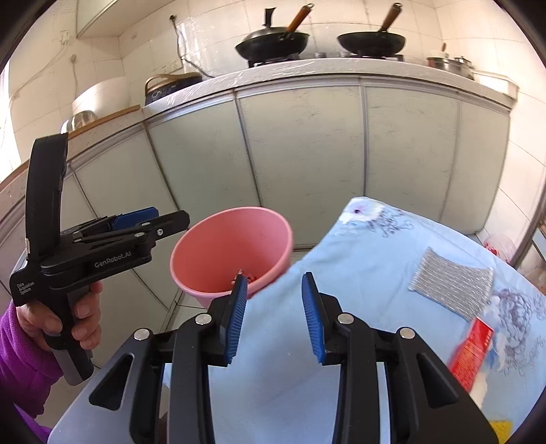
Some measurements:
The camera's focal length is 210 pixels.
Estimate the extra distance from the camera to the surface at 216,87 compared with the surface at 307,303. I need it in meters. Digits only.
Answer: 0.438
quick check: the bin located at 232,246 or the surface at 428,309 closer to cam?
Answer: surface at 428,309
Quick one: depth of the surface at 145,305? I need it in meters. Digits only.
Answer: 0.614
